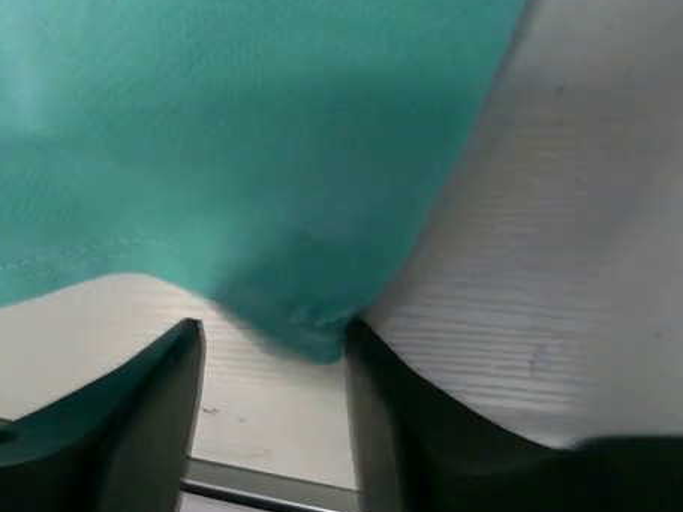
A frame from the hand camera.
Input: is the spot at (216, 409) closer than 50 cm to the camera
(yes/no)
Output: Yes
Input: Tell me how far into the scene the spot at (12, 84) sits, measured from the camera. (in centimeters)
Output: 9.9 cm
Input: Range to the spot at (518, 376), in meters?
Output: 0.142 m
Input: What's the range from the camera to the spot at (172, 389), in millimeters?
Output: 101 mm
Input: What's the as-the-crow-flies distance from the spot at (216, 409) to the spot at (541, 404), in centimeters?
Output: 11.0 cm
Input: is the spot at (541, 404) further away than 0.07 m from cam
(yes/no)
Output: Yes
